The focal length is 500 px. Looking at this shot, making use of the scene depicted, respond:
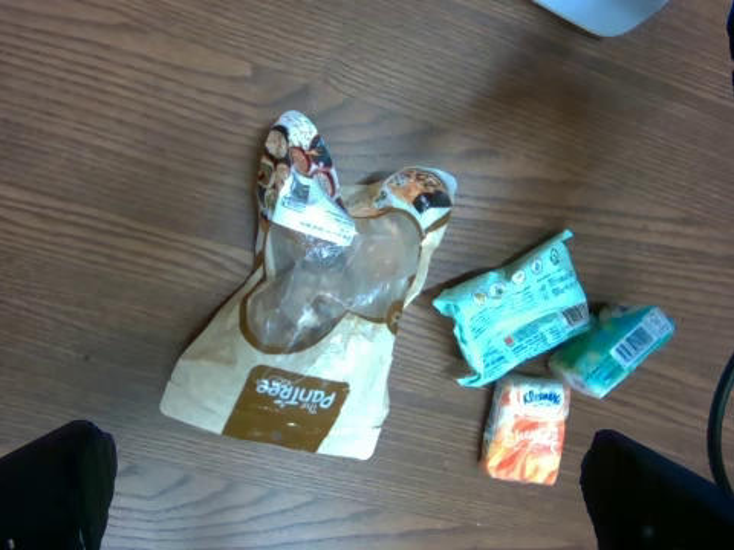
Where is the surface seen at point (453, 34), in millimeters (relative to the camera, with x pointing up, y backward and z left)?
(173, -359, -62)

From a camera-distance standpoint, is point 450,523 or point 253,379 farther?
point 450,523

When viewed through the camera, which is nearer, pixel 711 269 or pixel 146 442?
pixel 146 442

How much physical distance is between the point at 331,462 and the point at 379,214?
186mm

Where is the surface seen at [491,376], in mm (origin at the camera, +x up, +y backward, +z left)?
(-71, -349, -86)

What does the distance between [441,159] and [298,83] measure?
11.4 centimetres

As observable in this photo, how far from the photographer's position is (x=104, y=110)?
0.31 meters

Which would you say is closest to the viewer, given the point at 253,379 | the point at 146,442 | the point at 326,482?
the point at 253,379

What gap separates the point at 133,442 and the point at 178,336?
79 mm

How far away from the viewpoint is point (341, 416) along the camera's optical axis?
33.9 cm

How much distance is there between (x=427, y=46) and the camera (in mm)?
356

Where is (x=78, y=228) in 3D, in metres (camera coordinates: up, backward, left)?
(0.030, -0.314, 0.188)

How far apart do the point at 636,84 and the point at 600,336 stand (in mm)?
200

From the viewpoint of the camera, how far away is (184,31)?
320 millimetres

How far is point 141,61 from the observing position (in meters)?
0.32

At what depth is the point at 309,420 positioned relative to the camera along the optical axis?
1.088ft

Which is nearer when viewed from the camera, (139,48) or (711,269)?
(139,48)

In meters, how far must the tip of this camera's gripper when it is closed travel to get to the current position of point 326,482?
0.29

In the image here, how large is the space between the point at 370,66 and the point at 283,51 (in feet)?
0.20

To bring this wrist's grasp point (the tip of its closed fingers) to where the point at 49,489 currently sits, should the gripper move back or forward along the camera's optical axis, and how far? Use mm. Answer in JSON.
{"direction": "back", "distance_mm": 18}

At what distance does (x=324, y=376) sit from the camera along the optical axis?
32.2 cm

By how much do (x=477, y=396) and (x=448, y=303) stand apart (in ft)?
0.30

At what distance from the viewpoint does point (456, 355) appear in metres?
0.38

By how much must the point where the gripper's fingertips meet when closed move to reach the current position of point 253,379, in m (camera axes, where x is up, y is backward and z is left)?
(-0.031, -0.212, 0.066)

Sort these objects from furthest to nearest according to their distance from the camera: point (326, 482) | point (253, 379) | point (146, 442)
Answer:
point (326, 482) > point (146, 442) > point (253, 379)

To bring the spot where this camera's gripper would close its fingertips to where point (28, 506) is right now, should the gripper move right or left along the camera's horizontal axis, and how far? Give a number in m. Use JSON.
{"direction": "left", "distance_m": 0.046}

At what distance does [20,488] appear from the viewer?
70 mm
